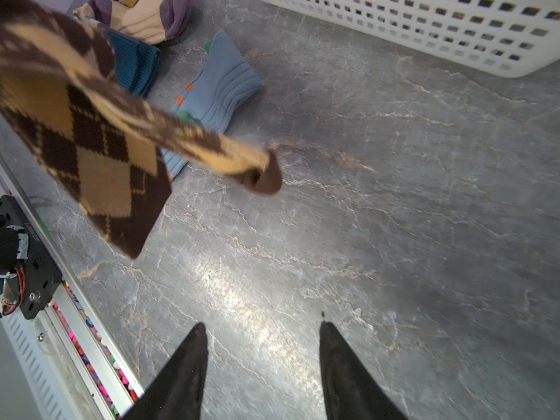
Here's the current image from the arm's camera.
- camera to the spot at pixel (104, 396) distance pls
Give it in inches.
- 10.0 inches
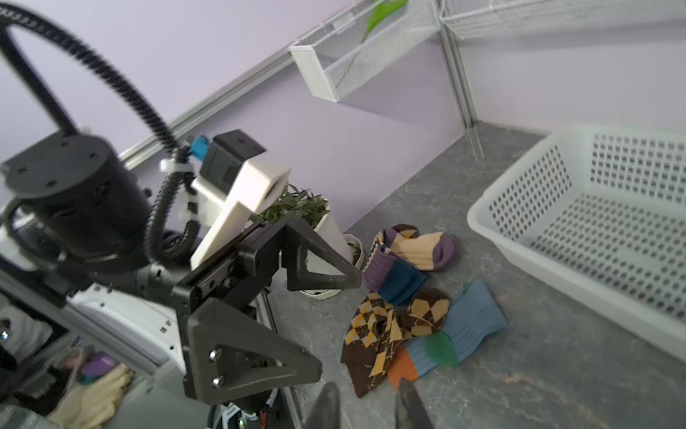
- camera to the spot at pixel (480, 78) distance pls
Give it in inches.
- 30.9 inches
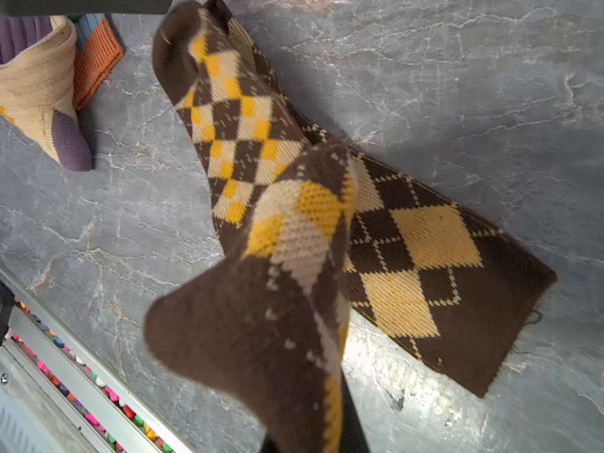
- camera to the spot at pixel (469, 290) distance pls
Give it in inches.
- 6.4 inches
